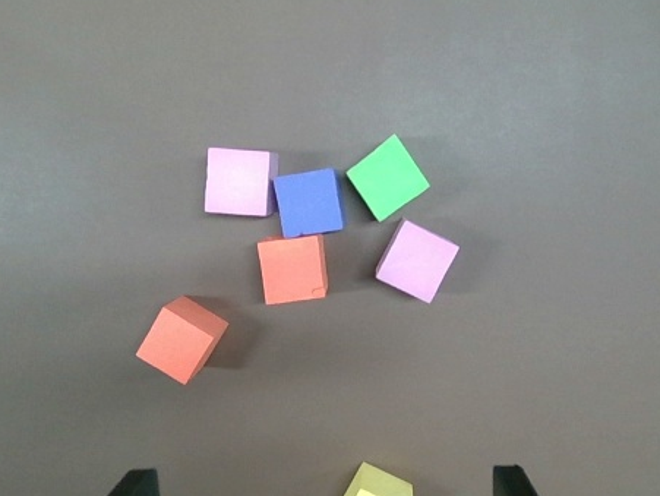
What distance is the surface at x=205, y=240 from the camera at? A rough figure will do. around 622 mm
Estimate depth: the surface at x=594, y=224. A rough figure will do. around 578 mm
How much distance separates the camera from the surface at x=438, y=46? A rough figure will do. around 573 mm
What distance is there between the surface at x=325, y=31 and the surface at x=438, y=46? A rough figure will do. around 115 mm
